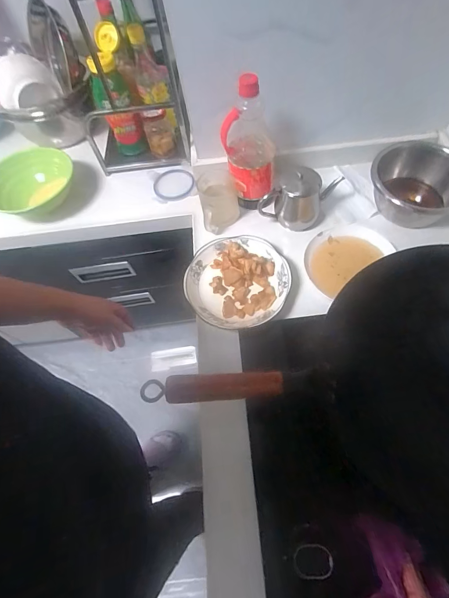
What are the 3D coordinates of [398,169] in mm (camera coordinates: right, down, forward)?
(380, -284, 664)

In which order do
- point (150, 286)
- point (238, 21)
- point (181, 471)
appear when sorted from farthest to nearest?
point (181, 471), point (150, 286), point (238, 21)

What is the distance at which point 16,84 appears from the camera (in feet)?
2.42

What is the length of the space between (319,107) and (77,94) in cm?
57.8

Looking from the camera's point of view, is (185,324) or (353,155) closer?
(353,155)

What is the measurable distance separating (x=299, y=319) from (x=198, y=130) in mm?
457

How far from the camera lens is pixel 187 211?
739 mm

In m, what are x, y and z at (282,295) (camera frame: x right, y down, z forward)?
(0.108, -0.008, 0.590)

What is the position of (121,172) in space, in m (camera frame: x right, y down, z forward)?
(-0.256, -0.319, 0.809)

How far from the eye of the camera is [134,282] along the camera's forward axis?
3.480ft

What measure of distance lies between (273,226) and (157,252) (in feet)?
1.23

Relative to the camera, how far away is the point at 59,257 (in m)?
0.88

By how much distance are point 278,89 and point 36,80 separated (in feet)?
1.81

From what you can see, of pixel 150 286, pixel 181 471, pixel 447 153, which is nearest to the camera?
pixel 447 153

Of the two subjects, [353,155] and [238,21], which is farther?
[353,155]

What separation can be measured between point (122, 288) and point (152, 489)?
72.0 cm

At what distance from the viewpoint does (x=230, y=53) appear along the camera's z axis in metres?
0.57

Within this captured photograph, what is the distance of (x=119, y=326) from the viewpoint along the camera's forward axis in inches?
23.84

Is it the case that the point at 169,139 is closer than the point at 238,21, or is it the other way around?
the point at 238,21

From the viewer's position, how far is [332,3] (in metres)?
0.50

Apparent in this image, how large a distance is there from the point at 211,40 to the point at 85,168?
45.7 centimetres

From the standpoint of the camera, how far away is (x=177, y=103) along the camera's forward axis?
27.85 inches

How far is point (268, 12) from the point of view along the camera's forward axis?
0.50 m
